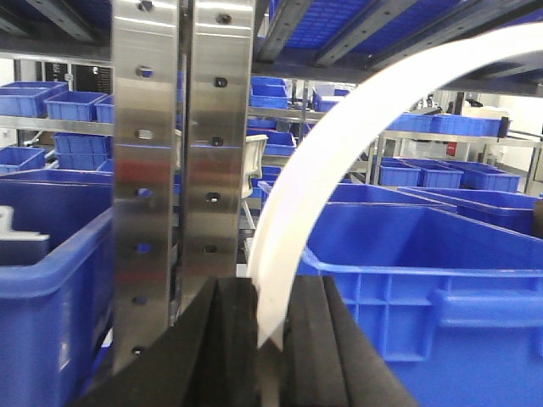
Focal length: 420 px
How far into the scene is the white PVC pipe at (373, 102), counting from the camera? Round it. 11 cm
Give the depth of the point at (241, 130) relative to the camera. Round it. 34 cm
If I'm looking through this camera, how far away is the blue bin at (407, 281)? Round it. 34 cm
